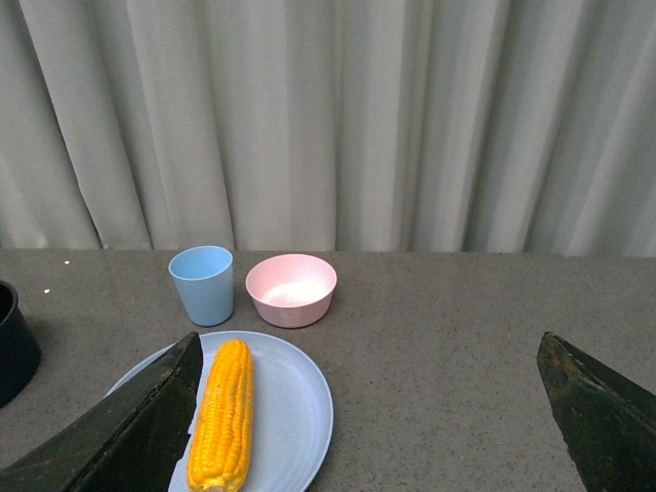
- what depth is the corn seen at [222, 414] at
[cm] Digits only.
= 35.1
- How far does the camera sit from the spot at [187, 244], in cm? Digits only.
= 68.8
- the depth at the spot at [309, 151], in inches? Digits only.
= 23.7
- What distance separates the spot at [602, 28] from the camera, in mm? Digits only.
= 541
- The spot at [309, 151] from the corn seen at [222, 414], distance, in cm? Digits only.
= 38.7
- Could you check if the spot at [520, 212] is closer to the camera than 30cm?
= no
